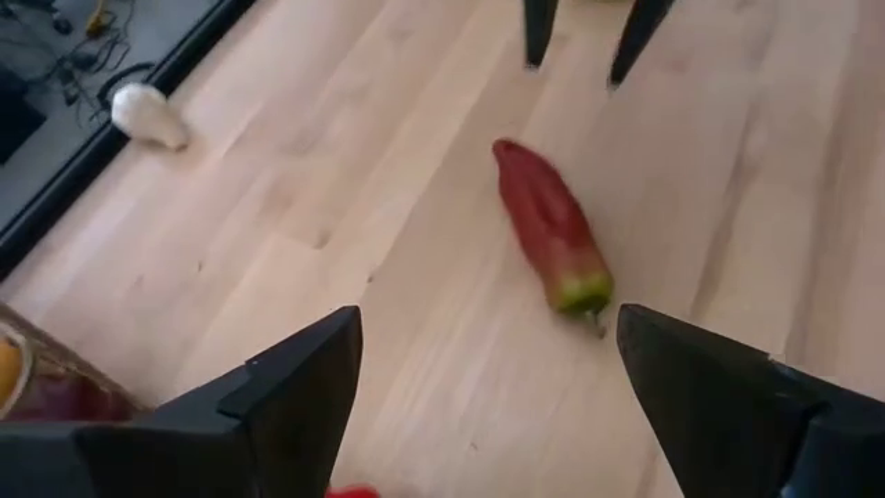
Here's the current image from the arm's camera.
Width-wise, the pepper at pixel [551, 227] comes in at 4.0cm.
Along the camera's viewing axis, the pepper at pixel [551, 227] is 25.5cm out.
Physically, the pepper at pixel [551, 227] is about 12.8cm in length.
